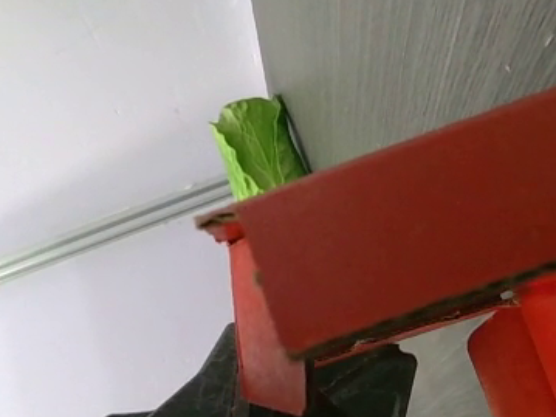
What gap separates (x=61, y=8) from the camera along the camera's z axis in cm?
54.0

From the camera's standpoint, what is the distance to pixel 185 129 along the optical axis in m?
0.769

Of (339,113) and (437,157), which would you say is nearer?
(437,157)

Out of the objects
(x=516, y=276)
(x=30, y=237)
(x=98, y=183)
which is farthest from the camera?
(x=30, y=237)

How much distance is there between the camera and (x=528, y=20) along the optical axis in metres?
0.142

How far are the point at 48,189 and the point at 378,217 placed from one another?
2.516 feet

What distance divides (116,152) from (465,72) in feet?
2.077

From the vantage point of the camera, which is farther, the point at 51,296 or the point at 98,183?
the point at 51,296

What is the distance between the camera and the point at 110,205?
867 millimetres

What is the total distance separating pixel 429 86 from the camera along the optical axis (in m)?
0.215

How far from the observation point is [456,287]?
0.221 feet

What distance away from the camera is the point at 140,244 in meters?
0.915

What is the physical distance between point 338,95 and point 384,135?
7.7 cm

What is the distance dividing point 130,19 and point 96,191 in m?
0.304

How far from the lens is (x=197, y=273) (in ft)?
2.941

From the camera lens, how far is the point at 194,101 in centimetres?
72.4

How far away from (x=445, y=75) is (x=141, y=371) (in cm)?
75.4

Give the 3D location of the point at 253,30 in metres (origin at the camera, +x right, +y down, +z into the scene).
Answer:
(-0.026, -0.185, 0.654)

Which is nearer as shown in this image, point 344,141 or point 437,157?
point 437,157

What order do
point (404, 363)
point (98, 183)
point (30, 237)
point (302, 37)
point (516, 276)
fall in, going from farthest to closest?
point (30, 237) → point (98, 183) → point (302, 37) → point (404, 363) → point (516, 276)

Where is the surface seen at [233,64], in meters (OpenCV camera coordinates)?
(-0.050, -0.158, 0.689)

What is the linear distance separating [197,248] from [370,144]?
0.616m

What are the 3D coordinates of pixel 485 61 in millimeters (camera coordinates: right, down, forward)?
(56, -39, 168)
